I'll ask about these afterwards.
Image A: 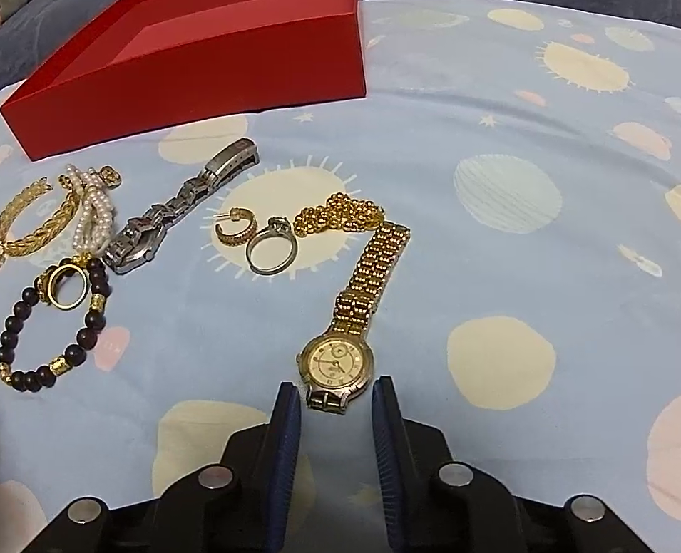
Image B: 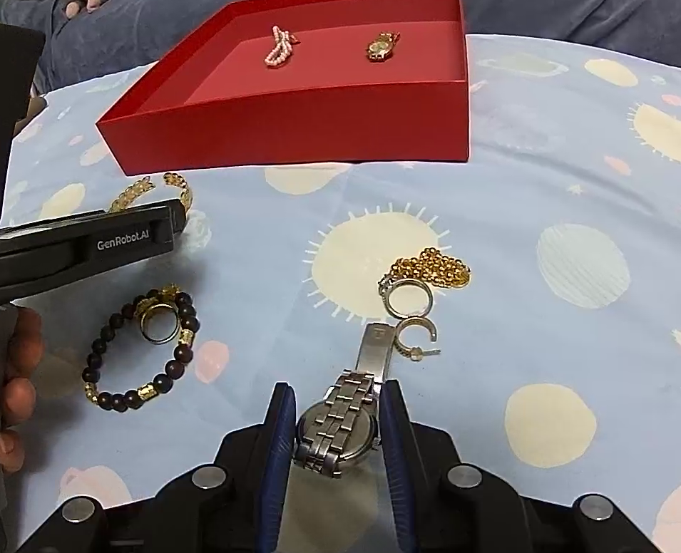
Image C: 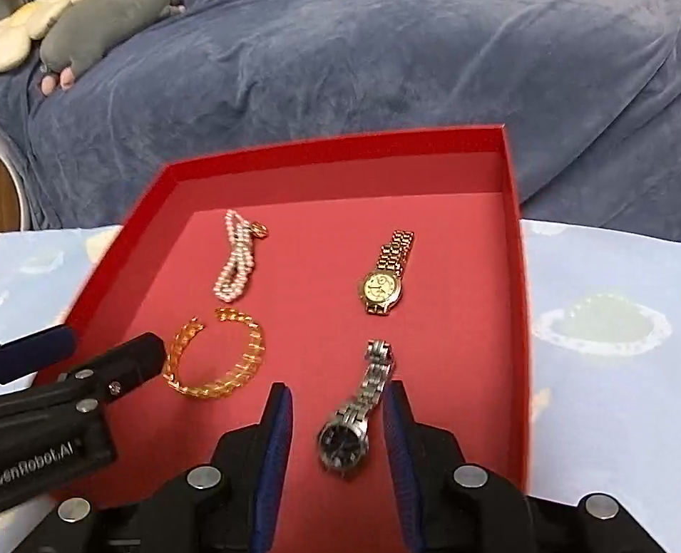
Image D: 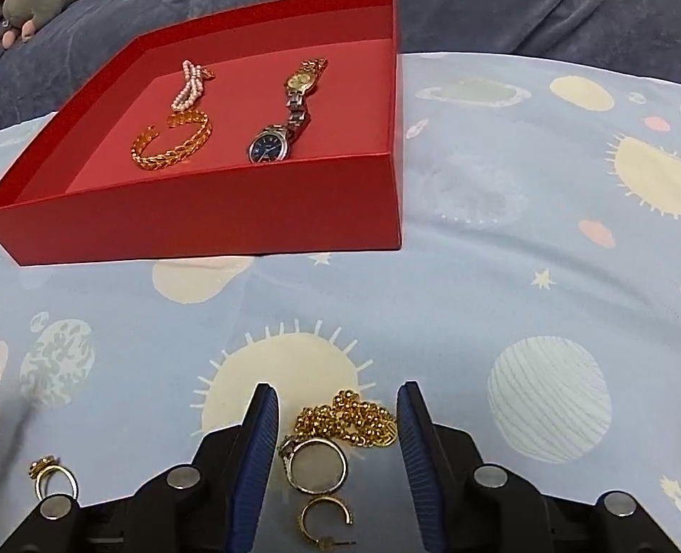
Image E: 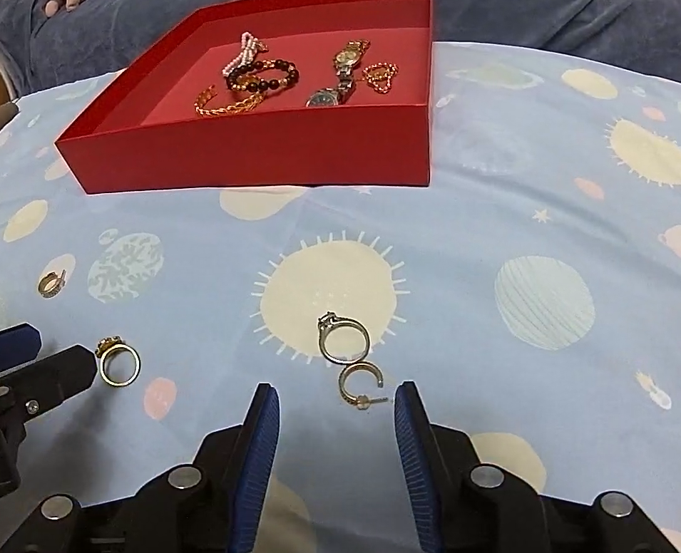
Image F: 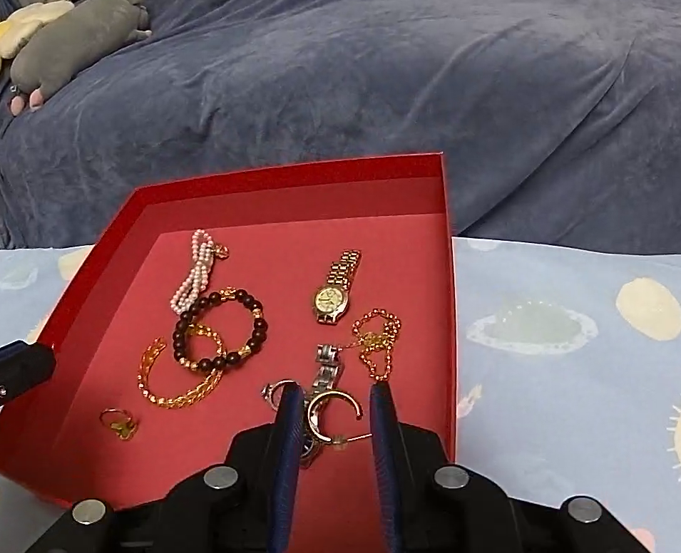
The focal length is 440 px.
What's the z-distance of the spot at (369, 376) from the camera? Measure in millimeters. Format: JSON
{"value_mm": 224}
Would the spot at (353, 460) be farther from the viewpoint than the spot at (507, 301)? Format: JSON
{"value": false}
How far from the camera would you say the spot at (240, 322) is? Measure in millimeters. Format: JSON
{"value_mm": 269}
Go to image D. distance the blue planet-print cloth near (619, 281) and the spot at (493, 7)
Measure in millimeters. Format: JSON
{"value_mm": 621}
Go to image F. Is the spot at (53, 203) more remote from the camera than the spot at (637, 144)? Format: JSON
{"value": true}
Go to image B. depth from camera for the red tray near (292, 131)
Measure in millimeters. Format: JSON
{"value_mm": 238}
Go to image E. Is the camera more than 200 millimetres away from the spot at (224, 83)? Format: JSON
{"value": true}
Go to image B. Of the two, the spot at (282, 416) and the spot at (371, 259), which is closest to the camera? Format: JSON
{"value": "spot at (282, 416)"}
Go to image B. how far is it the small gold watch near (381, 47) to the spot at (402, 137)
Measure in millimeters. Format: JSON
{"value_mm": 154}
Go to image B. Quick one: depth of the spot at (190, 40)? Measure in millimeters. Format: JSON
{"value_mm": 343}
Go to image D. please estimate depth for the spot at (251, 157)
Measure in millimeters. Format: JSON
{"value_mm": 229}
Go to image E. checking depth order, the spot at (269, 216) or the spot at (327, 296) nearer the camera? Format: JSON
{"value": "spot at (327, 296)"}
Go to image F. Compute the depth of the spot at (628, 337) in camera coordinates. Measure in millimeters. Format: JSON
{"value_mm": 208}
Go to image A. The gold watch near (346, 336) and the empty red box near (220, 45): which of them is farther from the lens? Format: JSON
{"value": "empty red box"}
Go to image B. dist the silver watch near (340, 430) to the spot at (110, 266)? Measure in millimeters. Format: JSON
{"value_mm": 101}
